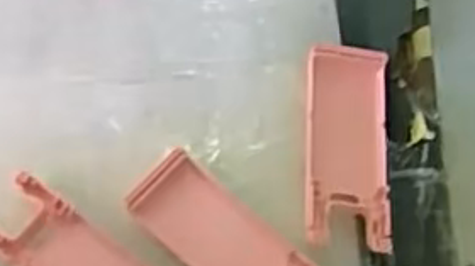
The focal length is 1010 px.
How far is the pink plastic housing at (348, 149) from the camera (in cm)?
48.6
